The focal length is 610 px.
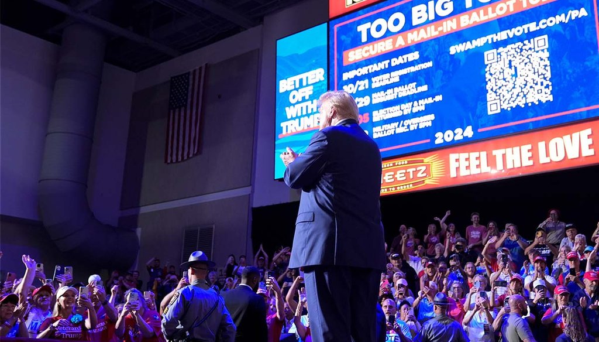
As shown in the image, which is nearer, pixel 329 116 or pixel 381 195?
pixel 329 116

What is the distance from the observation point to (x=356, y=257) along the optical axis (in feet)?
7.75

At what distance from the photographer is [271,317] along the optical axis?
6.95m

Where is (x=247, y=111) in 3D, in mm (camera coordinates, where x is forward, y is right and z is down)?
(14406, -1228, -1409)

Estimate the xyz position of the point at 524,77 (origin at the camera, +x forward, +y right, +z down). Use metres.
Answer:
(8.54, 3.16, -1.31)

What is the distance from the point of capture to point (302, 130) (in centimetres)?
1107

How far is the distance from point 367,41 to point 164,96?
7.86 m

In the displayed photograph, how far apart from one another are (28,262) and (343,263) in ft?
16.2

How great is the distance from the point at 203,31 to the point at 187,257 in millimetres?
5804

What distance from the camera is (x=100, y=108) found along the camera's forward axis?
16562 mm

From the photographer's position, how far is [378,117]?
32.5 feet

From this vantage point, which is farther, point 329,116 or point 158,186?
point 158,186

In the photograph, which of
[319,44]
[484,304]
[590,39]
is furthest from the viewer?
[319,44]

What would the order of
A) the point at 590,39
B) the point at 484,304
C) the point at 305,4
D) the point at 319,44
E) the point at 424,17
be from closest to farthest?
the point at 484,304 → the point at 590,39 → the point at 424,17 → the point at 319,44 → the point at 305,4

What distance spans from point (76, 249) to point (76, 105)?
135 inches

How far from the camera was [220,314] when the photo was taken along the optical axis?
15.1 ft

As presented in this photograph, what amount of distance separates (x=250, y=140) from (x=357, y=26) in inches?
181

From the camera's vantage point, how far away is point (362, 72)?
403 inches

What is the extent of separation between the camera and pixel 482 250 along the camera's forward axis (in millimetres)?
8992

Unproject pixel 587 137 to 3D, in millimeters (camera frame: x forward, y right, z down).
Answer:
(8000, 3789, -436)

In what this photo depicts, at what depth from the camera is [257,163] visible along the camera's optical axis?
1378cm

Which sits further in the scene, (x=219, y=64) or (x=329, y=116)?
(x=219, y=64)

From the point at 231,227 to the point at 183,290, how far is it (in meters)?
9.37
